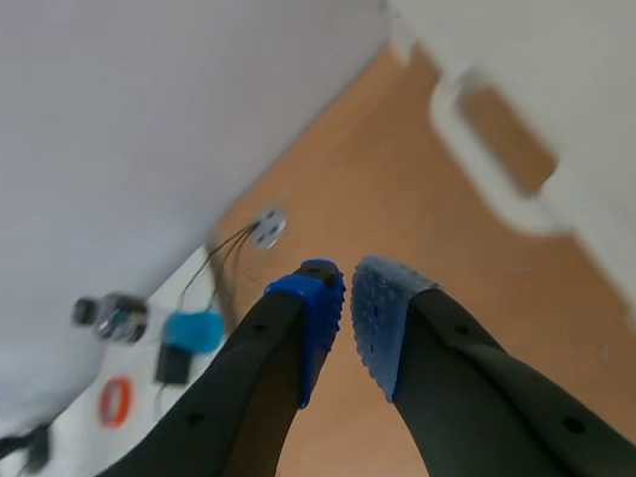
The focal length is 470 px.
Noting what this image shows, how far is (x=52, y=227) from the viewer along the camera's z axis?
801 millimetres

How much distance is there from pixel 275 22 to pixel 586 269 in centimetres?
48.9

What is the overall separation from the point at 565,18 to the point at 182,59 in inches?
19.91

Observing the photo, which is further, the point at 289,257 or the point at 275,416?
the point at 289,257

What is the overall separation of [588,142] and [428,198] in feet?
1.05

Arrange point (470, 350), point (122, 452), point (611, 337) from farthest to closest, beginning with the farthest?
point (122, 452)
point (611, 337)
point (470, 350)

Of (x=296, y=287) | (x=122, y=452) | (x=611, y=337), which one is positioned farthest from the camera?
(x=122, y=452)

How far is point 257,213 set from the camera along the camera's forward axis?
2.601 feet

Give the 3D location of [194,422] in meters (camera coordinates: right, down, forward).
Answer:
(-0.017, 0.026, 0.065)

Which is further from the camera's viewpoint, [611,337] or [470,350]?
[611,337]

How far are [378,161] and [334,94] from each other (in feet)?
0.61

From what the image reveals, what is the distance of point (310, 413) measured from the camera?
60.4 centimetres

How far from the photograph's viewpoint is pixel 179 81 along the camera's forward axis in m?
0.67

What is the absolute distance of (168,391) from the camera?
821 mm

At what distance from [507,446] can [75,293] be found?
1.03m

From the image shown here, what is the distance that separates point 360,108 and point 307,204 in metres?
0.16

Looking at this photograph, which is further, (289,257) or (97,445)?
(97,445)

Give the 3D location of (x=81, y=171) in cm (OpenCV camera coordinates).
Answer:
(-37.1, -10.6, 73.1)

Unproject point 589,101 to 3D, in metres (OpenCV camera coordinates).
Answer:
(0.144, -0.073, 0.255)

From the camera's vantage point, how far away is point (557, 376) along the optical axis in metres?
0.42

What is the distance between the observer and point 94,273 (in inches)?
36.23

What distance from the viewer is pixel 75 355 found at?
1119 mm

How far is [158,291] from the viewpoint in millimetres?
944
